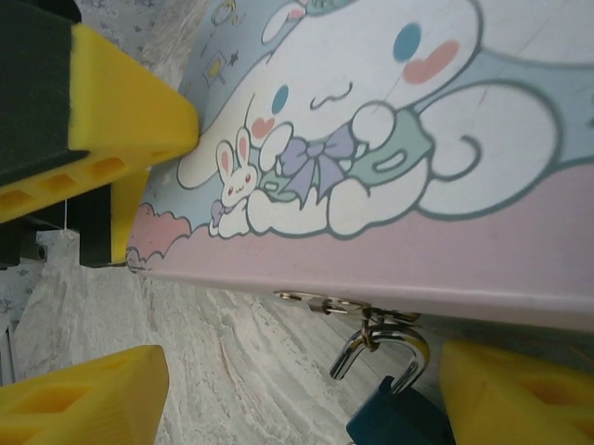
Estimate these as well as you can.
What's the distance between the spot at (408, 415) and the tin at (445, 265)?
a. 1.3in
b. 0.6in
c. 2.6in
c. 2.6in

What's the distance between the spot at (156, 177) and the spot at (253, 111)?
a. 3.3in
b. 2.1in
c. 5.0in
b. 2.1in

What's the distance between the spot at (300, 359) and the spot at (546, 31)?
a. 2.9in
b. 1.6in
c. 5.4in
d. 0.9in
c. 5.4in

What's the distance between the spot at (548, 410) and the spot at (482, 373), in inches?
0.6in.

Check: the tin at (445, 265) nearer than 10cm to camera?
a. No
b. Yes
b. Yes

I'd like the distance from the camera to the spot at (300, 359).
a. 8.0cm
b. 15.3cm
b. 15.3cm

